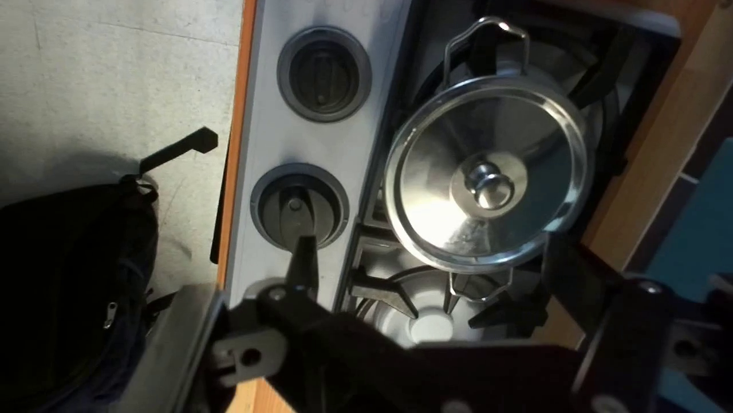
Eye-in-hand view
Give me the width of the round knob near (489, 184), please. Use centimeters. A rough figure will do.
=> About 2 cm.
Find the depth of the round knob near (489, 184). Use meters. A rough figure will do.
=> About 0.19 m.
